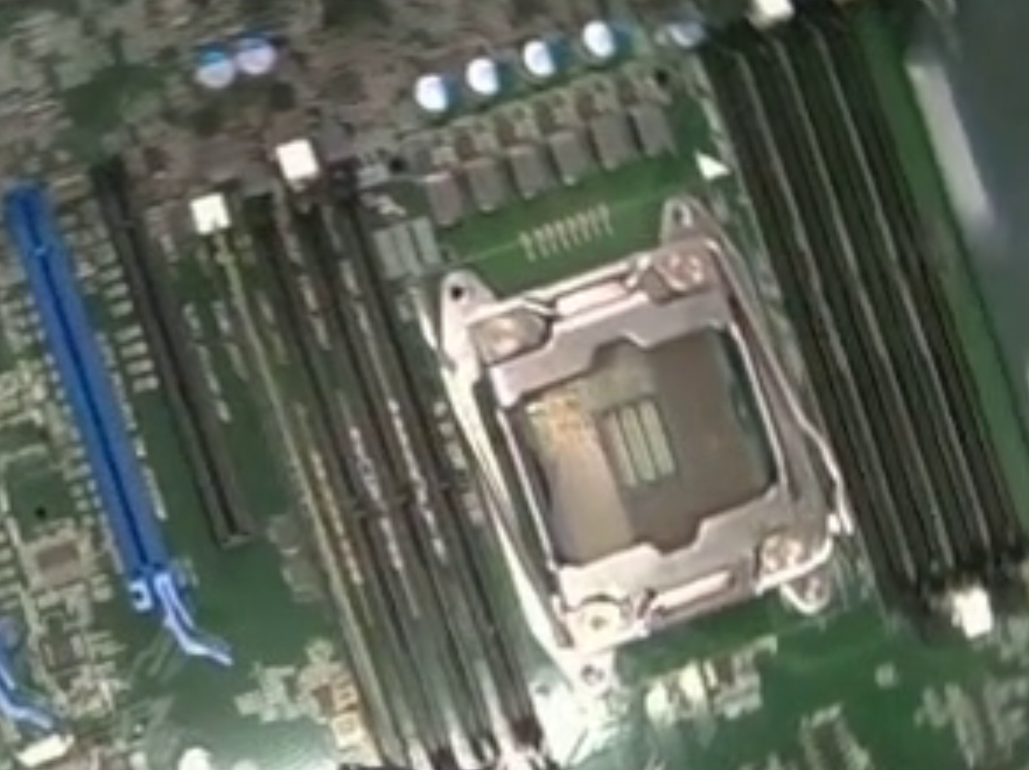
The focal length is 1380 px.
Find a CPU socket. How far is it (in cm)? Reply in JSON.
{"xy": [656, 467], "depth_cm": 32.1}
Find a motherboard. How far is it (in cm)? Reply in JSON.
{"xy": [400, 323], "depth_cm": 31.7}
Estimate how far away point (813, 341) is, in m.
0.32
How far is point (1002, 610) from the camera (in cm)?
31.4
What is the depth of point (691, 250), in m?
0.32
